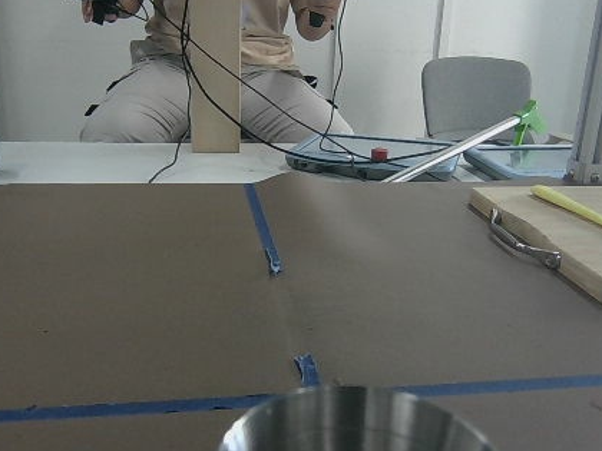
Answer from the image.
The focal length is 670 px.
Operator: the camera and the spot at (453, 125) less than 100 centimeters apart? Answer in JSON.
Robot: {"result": false}
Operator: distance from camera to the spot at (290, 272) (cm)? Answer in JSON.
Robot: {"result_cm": 48.4}
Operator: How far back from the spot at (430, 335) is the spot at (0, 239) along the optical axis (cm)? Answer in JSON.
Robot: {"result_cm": 12.5}
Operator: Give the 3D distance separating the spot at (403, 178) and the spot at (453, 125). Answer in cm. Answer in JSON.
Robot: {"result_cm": 135.2}
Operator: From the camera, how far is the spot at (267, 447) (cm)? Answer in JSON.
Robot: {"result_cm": 15.2}
